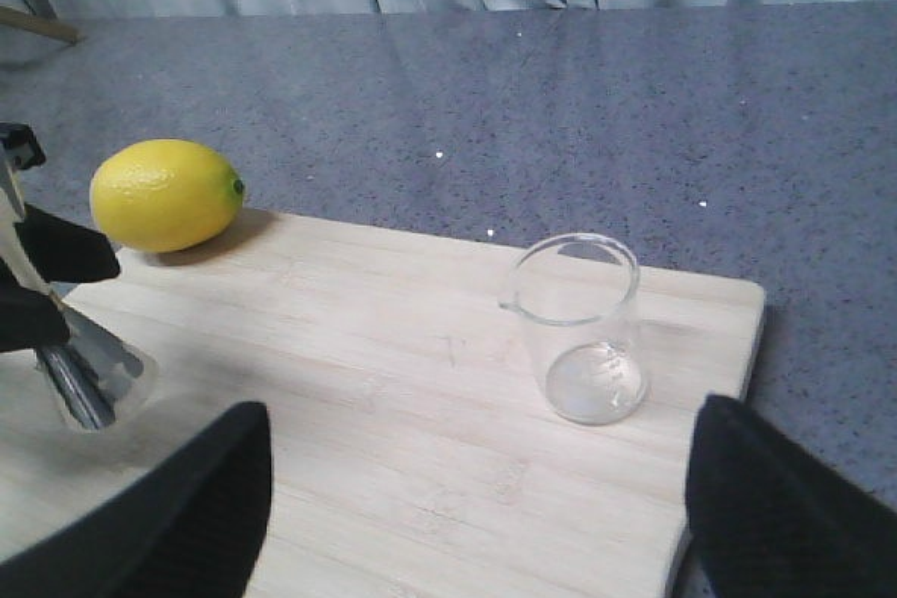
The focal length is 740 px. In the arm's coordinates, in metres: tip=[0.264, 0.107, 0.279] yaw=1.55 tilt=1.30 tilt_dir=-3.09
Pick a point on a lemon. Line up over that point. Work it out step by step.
Lemon: pixel (167, 196)
Going straight down, the gripper lands: below the image
Offset right in the image ≈ -0.197 m
Offset up in the image ≈ 0.271 m
Image right, in the arm's axes = (cos(yaw), sin(yaw)) = (cos(1.55), sin(1.55)) = (0.021, 1.000)
Image up, in the arm's axes = (-sin(yaw), cos(yaw)) = (-1.000, 0.021)
Move = offset right × image right + offset up × image up = -0.197 × (0.021, 1.000) + 0.271 × (-1.000, 0.021) = (-0.275, -0.191) m
Target = tip + move = (0.264, 0.107) + (-0.275, -0.191) = (-0.011, -0.084) m
Length of the move = √((-0.275)² + (-0.191)²) = 0.335 m
Already lined up (within 0.02 m)? 0.335 ≥ 0.02, so no
